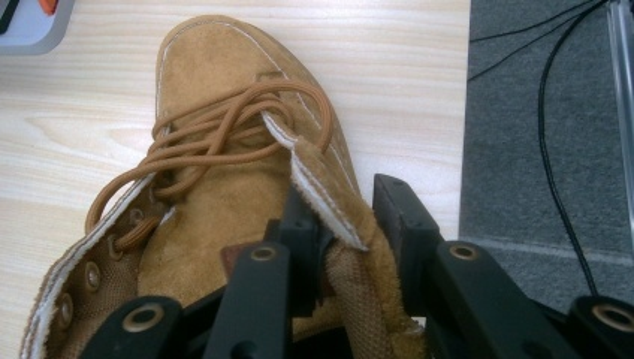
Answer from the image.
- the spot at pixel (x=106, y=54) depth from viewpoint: 28 centimeters.
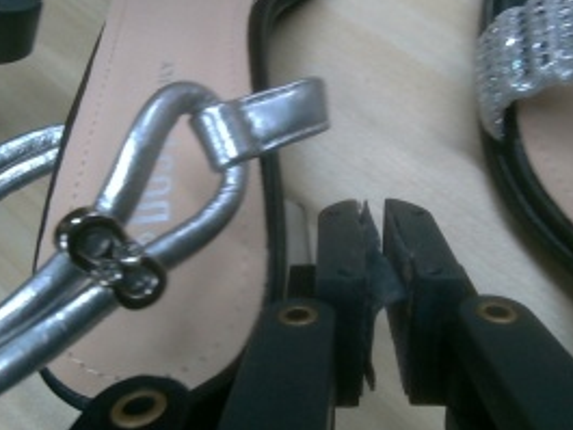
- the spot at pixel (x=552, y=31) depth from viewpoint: 11 centimeters.
